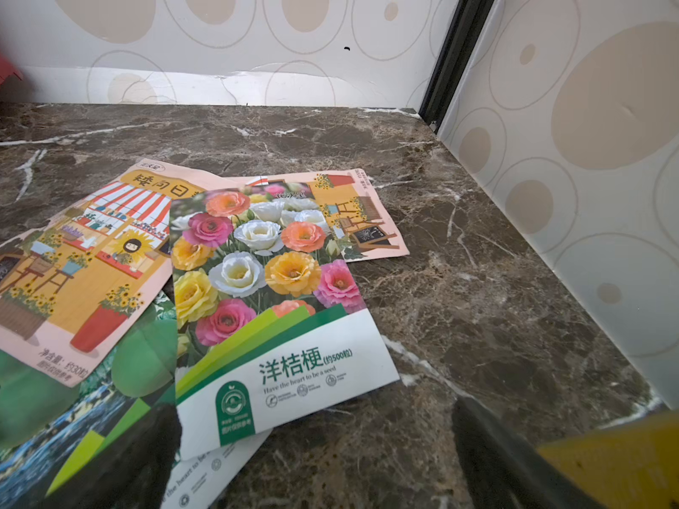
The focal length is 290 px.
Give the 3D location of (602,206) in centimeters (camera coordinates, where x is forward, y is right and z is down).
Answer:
(28.5, 23.8, -4.1)

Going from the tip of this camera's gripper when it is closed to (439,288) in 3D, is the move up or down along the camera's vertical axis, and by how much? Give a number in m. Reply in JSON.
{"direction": "up", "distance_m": 0.026}

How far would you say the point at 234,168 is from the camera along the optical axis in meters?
0.274

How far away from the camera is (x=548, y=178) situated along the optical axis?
1.073 ft

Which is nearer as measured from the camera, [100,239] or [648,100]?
[100,239]

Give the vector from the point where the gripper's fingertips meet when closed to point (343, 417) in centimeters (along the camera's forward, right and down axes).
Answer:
(6.1, 0.9, 3.2)

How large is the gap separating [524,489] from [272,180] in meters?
0.252

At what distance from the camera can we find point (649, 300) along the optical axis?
0.260 meters

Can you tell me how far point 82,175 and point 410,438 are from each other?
0.317 metres

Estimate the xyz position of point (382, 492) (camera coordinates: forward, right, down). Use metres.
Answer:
(0.138, 0.019, 0.105)

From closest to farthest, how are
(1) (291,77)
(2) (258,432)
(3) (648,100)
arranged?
1. (2) (258,432)
2. (3) (648,100)
3. (1) (291,77)

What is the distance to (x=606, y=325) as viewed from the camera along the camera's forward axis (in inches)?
11.37

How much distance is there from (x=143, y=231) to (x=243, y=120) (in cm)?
19.2

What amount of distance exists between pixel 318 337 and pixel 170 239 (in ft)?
0.399

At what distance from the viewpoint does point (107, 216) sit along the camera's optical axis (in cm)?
19.9

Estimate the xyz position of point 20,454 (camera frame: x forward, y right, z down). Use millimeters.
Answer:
(117, -145, 85)

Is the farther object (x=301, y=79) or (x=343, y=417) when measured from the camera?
(x=301, y=79)

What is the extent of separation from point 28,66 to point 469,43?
0.548 metres

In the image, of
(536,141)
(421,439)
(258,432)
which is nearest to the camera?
(258,432)

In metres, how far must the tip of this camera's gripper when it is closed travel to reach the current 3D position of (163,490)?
0.050

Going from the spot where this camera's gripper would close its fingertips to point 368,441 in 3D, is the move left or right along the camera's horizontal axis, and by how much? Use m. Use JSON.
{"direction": "right", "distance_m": 0.023}

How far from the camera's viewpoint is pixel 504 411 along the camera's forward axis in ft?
0.573

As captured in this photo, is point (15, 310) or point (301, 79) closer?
point (15, 310)

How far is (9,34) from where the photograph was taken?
28.0 centimetres

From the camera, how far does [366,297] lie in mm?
208

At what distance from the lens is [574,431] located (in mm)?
176

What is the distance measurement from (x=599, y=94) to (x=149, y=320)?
40.7 cm
